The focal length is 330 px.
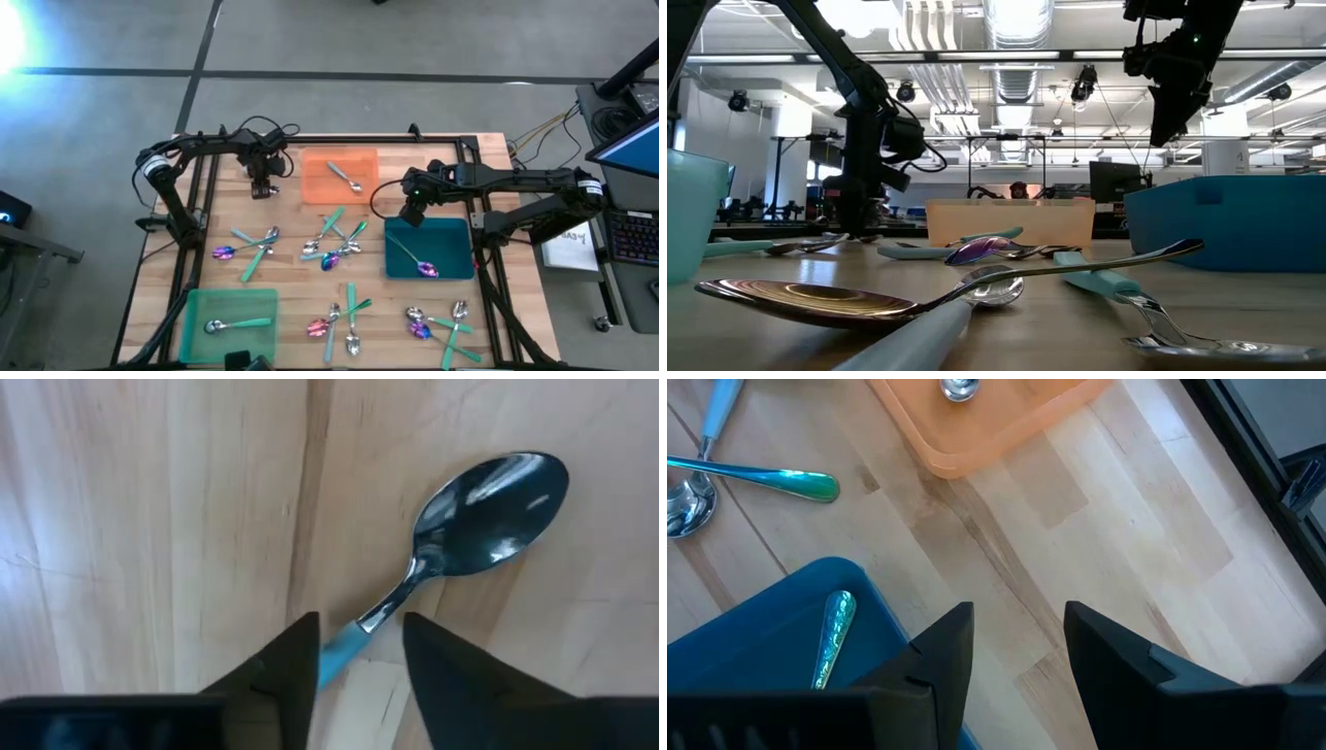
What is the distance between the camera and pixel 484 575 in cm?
10.5

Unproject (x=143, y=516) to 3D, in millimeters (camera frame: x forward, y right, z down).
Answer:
(107, -61, -16)

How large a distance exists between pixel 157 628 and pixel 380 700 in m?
0.090

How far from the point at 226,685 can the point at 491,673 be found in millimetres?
51

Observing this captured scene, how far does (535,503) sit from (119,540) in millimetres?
129

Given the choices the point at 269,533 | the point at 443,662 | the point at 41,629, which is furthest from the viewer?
the point at 41,629

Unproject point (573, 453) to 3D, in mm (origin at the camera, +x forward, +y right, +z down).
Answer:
(93, 68, -32)

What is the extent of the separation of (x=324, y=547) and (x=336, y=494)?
0.058 ft

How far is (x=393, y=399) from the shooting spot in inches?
3.58

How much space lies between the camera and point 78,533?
4.36 inches

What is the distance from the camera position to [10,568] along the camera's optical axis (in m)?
0.117

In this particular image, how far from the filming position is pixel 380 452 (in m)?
0.096

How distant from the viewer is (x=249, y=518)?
106 mm

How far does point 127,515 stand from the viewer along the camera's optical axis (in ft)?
0.352

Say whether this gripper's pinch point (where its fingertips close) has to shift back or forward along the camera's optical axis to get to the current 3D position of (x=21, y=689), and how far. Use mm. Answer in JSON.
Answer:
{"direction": "forward", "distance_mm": 31}

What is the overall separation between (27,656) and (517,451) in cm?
19.1

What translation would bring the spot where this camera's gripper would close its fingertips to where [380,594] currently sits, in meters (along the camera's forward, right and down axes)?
(0.003, 0.006, -0.010)

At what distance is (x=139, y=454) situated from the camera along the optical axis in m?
0.100

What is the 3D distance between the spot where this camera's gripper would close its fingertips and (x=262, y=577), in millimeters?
38

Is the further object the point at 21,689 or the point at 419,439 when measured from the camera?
the point at 21,689

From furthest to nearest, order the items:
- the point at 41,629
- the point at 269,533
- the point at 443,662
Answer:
the point at 41,629
the point at 269,533
the point at 443,662

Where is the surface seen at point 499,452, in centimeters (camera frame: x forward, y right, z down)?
(9.4, 4.8, -3.3)

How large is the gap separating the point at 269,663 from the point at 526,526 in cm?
7.8

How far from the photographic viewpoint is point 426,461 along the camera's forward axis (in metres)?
0.096

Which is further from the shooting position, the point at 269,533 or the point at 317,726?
the point at 317,726

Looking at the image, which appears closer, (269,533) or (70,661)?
(269,533)

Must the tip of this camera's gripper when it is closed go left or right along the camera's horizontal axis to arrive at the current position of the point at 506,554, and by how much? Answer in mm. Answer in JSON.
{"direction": "right", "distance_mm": 41}
